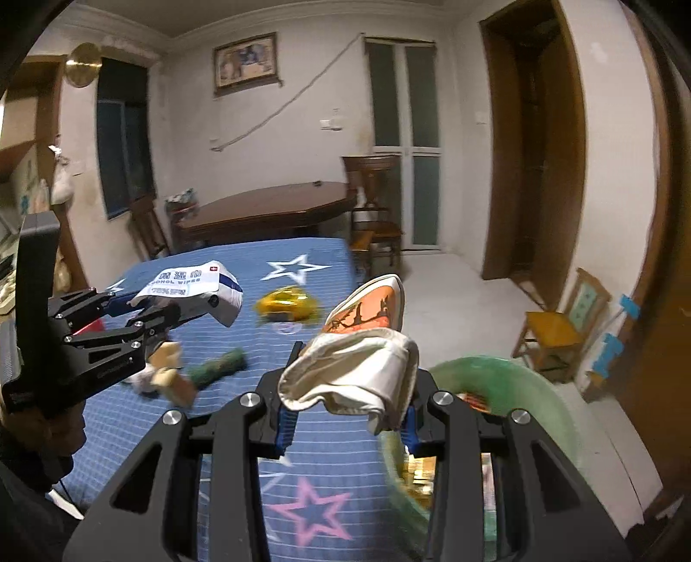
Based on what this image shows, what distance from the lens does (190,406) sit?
244 millimetres

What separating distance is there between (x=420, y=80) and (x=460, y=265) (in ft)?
5.387

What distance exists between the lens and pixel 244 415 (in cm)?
6.8

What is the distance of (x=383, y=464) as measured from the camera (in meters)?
0.203

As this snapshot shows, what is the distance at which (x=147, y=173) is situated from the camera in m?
1.650

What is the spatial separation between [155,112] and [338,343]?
2721mm

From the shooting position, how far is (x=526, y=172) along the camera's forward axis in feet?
4.794

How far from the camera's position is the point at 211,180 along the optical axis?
193.5 centimetres

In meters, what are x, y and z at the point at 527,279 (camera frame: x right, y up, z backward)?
(1.429, 0.054, -1.772)

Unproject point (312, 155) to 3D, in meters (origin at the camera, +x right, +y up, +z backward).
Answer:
(-0.294, 1.037, -1.914)

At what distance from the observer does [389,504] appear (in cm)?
16.9

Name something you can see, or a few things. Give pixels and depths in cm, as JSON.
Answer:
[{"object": "crushed paper cup", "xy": [359, 367], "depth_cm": 7.8}, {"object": "yellow wrapper", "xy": [285, 302], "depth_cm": 39.3}]

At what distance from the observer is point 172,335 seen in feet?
1.207

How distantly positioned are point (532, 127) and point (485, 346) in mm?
1576

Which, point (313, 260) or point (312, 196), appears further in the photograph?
point (312, 196)

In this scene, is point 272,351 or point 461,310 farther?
point 461,310

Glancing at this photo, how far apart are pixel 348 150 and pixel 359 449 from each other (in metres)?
2.098

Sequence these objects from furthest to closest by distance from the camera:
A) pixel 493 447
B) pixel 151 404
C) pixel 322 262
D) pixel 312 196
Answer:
pixel 312 196 > pixel 322 262 > pixel 151 404 > pixel 493 447
